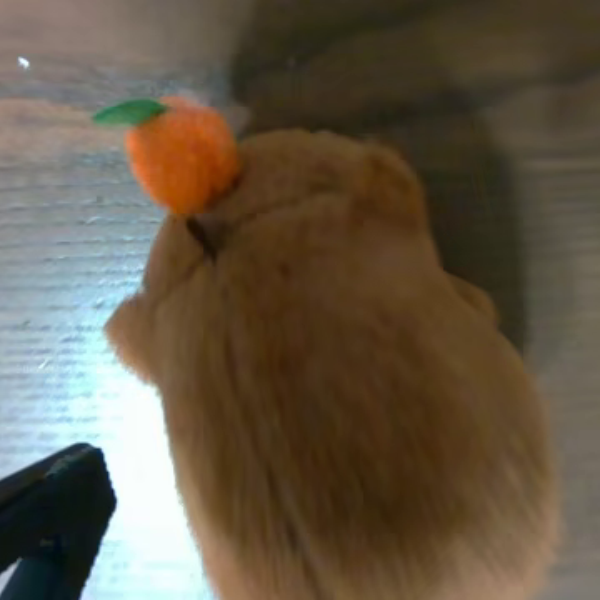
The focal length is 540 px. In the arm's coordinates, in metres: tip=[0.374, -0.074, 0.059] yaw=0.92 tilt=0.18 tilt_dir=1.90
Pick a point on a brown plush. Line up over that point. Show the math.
Brown plush: at (327, 359)
Where the gripper would land: (357, 496)
Gap right in the picture ≈ -0.005 m
Gap up in the picture ≈ 0.024 m
Picture right, in the arm's axes = (cos(yaw), sin(yaw)) = (cos(0.92), sin(0.92)) = (0.606, 0.796)
Picture up, in the arm's axes = (-sin(yaw), cos(yaw)) = (-0.796, 0.606)
Move = gap right * picture right + gap up * picture up = -0.005 * (0.606, 0.796) + 0.024 * (-0.796, 0.606) = (-0.022, 0.011) m
Target = tip + move = (0.374, -0.074) + (-0.022, 0.011) = (0.352, -0.063) m
Length of the move = sqrt((-0.022)^2 + 0.011^2) = 0.025 m
Lined up before the move (within 0.02 m)? 0.025 >= 0.02, so no
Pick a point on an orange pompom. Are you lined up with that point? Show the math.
Orange pompom: at (180, 135)
Where the gripper would land: (357, 496)
Gap right in the picture ≈ -0.030 m
Gap up in the picture ≈ 0.060 m
Picture right, in the arm's axes = (cos(yaw), sin(yaw)) = (cos(0.92), sin(0.92)) = (0.606, 0.796)
Picture up, in the arm's axes = (-sin(yaw), cos(yaw)) = (-0.796, 0.606)
Move = gap right * picture right + gap up * picture up = -0.030 * (0.606, 0.796) + 0.060 * (-0.796, 0.606) = (-0.066, 0.012) m
Target = tip + move = (0.374, -0.074) + (-0.066, 0.012) = (0.308, -0.062) m
Length of the move = sqrt((-0.066)^2 + 0.012^2) = 0.067 m
Lined up (within 0.02 m)? 0.067 >= 0.02, so no
